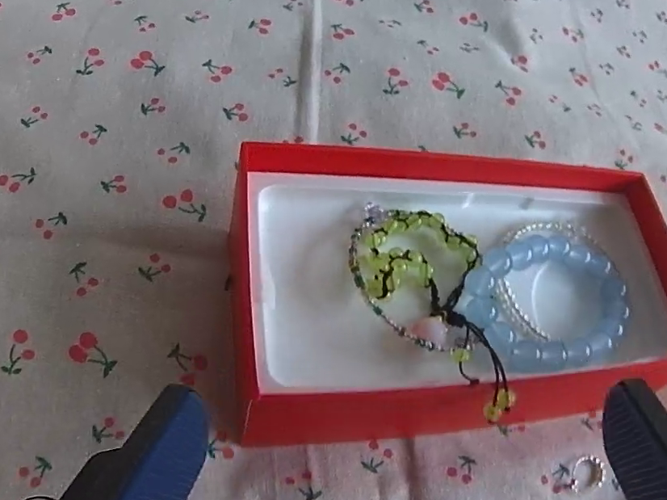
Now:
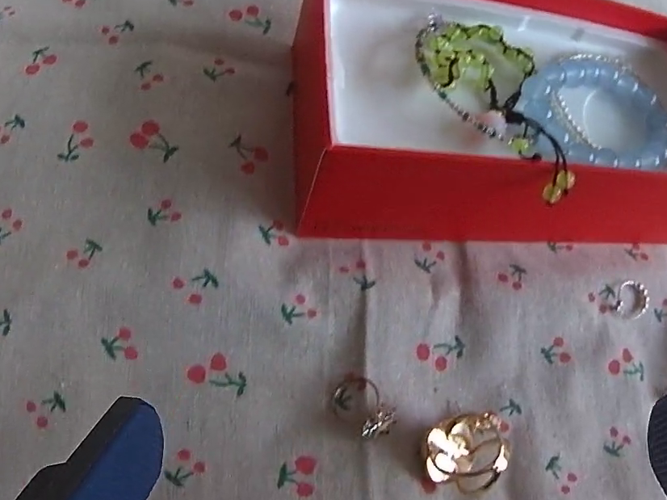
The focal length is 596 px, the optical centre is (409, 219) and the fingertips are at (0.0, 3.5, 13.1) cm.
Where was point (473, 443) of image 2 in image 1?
out of view
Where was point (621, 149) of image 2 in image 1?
[571, 334]
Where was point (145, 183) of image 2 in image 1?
[87, 399]
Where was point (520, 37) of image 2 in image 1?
[464, 216]
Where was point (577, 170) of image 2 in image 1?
[519, 385]
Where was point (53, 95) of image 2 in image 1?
out of view
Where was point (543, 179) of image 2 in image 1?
[483, 398]
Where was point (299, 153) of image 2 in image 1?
[238, 364]
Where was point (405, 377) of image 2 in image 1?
out of view
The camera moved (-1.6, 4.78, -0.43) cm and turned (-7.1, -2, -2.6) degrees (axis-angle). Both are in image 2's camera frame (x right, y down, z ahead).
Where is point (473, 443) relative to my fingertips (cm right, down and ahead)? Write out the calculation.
Same point in image 1: out of view, so can't triangulate
Depth by eye ≈ 19.2 cm
Right of the camera ≈ 2.2 cm
Down from the camera ≈ 7.6 cm
Offset = (right, down, depth) - fingertips = (2.2, 7.6, 19.2) - (0.0, 3.5, 13.1) = (2.2, 4.1, 6.1) cm
Between the fingers? no
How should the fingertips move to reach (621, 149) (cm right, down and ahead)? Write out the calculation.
Same point in image 1: (571, 334)
Lens distortion: too large to triangulate
Depth by eye ≈ 23.1 cm
Right of the camera ≈ 8.6 cm
Down from the camera ≈ -2.9 cm
Offset = (right, down, depth) - fingertips = (8.6, -2.9, 23.1) - (0.0, 3.5, 13.1) = (8.6, -6.4, 10.0) cm
Between the fingers? no
